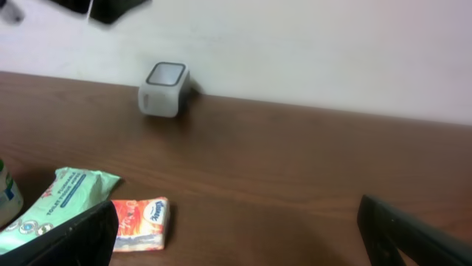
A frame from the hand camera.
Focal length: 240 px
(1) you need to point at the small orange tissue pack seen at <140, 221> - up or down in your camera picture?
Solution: Down.
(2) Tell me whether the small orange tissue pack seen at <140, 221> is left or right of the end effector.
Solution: Left.
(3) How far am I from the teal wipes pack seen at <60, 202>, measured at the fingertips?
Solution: 26.1 cm.
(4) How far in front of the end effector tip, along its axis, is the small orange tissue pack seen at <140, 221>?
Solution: 11.3 cm.
